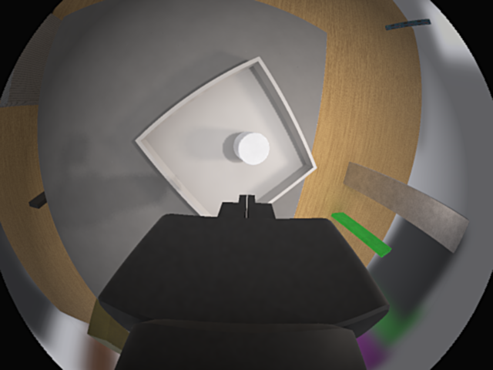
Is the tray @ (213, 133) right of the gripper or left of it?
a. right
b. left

b.

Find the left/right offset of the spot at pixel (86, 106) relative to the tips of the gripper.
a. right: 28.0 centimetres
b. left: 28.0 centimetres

b.

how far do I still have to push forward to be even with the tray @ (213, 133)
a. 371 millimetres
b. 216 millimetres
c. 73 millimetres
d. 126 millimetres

d.

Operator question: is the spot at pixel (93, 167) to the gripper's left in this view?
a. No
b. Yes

b.

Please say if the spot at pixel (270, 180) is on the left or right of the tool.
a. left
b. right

b.

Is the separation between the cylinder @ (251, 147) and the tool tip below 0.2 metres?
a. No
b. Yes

b.

